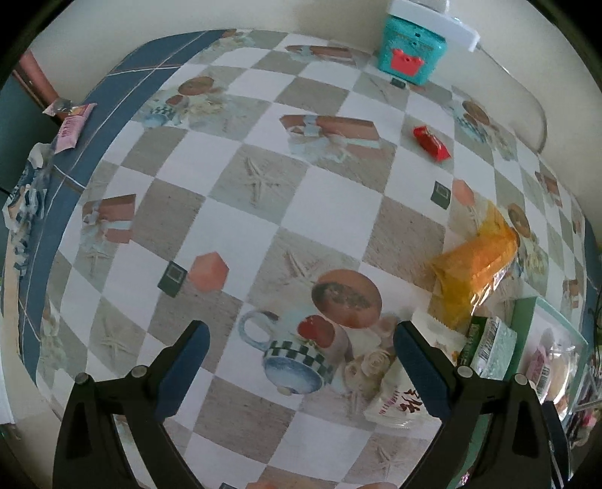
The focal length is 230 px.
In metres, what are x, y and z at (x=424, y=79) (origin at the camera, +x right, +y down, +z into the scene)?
(0.168, -0.242, 0.207)

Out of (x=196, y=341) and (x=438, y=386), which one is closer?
(x=438, y=386)

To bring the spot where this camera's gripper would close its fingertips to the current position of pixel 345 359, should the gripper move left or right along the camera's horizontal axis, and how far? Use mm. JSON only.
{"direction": "right", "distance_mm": 33}

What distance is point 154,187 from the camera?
177 millimetres

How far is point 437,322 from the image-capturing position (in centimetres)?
14.9

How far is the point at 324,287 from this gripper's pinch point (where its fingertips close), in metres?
0.040

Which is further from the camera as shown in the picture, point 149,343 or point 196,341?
point 149,343

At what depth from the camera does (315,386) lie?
0.148 metres

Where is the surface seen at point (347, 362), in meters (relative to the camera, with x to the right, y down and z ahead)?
(0.034, 0.075, 0.152)

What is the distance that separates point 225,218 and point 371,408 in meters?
0.177

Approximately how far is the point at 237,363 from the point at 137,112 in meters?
0.321

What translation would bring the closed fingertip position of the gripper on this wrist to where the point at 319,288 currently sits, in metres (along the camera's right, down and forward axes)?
(0.014, -0.014, 0.033)

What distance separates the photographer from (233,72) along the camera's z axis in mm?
213

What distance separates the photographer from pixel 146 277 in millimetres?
160

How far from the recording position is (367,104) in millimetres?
203

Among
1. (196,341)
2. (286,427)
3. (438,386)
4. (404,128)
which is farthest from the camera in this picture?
(404,128)

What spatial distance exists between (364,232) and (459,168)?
14.2 centimetres

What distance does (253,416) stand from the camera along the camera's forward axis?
14.1 cm

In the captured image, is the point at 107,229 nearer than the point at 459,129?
Yes

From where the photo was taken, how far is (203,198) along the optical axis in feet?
0.575

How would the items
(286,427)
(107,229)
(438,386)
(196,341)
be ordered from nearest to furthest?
(438,386)
(196,341)
(286,427)
(107,229)

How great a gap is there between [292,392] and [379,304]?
9.1 centimetres

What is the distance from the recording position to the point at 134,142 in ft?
0.620

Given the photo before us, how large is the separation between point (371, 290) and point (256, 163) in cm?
13.9

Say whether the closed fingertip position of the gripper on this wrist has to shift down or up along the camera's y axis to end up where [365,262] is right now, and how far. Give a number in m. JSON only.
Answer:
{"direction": "up", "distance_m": 0.032}

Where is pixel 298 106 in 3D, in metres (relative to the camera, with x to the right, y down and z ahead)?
(-0.002, -0.155, 0.199)

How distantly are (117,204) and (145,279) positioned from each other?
9.1 cm
